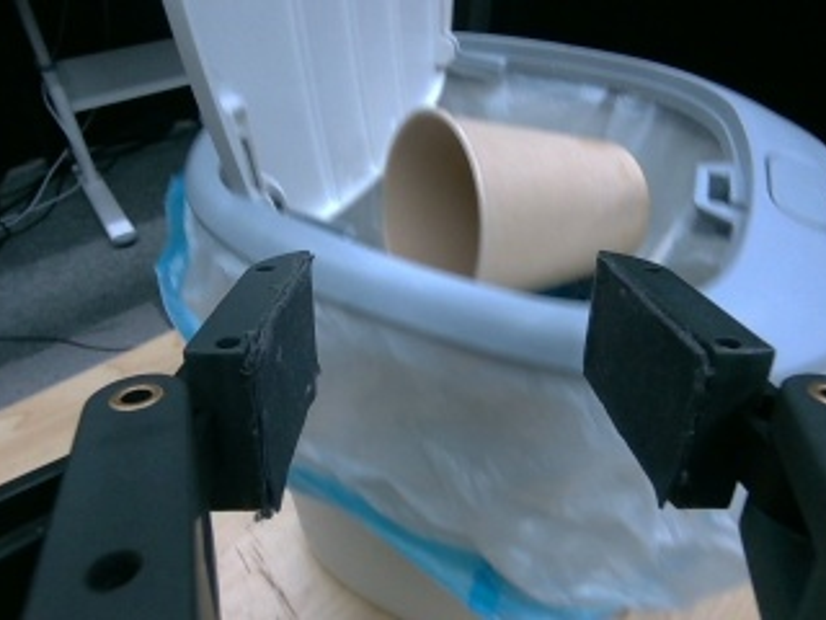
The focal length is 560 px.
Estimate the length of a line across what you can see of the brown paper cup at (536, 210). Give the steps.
Real span ≈ 10.6 cm
Edge pixels: (386, 181), (644, 231)
Span in pixels = √((644 - 386)² + (231 - 181)²) = 263 px
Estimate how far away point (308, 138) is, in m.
0.177
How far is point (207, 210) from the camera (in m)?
0.155
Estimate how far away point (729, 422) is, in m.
0.076
